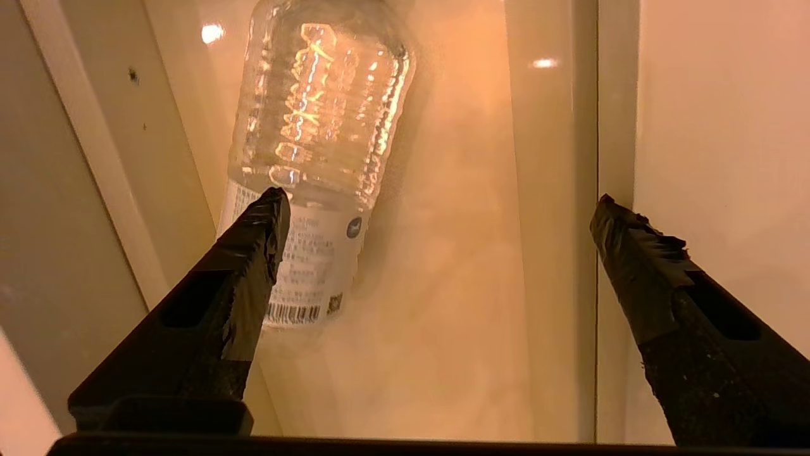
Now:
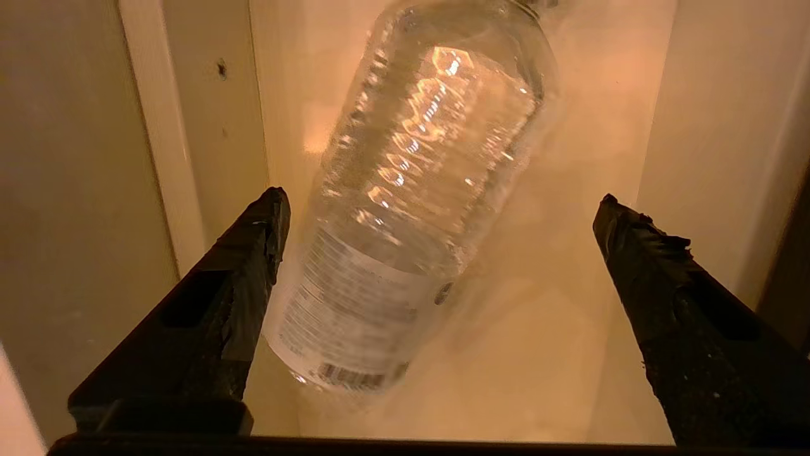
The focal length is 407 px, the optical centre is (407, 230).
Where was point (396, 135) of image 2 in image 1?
[288, 99]
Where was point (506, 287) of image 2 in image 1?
[425, 233]
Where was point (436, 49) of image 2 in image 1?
[303, 26]
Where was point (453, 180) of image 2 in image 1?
[341, 131]
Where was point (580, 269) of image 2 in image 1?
[482, 205]
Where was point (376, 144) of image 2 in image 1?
[273, 113]
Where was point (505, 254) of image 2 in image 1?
[417, 203]
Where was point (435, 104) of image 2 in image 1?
[313, 72]
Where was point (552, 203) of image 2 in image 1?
[444, 152]
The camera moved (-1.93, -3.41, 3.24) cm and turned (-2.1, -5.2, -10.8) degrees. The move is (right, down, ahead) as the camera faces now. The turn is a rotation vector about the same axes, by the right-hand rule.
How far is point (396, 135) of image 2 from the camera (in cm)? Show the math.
Match in image 1: (288, 99)
Lens distortion: small
With the camera's turn undone = (288, 99) rotated by (2.1, 5.2, 10.8) degrees = (353, 69)
Disparity in y = 69 − 135 = -66 px
Pixels from centre = 69 − 230 = -161 px
Depth = (focal length × move down − pixels from centre × move ahead) ÷ disparity = (407 × (-3.41) − (-161) × 3.24) ÷ (-66) = (-1387.87 − (-521.64)) ÷ (-66) = -866.23 ÷ (-66) = 13.1 cm
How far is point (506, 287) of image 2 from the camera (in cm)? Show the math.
Match in image 1: (425, 233)
Lens distortion: small
With the camera's turn undone = (425, 233) rotated by (2.1, 5.2, 10.8) degrees = (463, 225)
Disparity in y = 225 − 287 = -62 px
Pixels from centre = 225 − 230 = -5 px
Depth = (focal length × move down − pixels from centre × move ahead) ÷ disparity = (407 × (-3.41) − (-5) × 3.24) ÷ (-62) = (-1387.87 − (-16.2)) ÷ (-62) = -1371.67 ÷ (-62) = 22.1 cm
